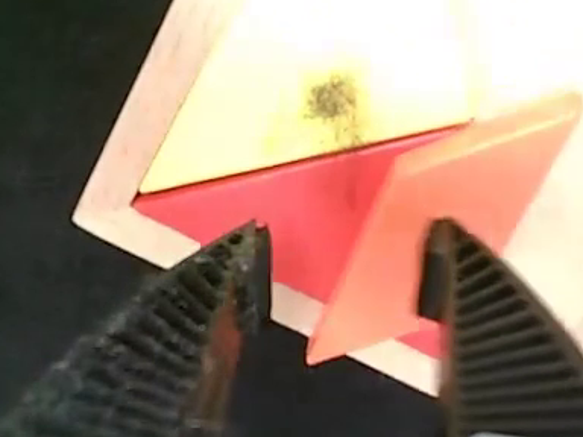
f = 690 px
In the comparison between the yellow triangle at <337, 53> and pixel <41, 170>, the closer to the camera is the yellow triangle at <337, 53>.
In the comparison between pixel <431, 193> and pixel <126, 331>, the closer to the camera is pixel <126, 331>.
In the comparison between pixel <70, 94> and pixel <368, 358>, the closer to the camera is pixel <70, 94>.
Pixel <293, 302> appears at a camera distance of 161 millimeters.
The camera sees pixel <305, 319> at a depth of 164 millimeters.
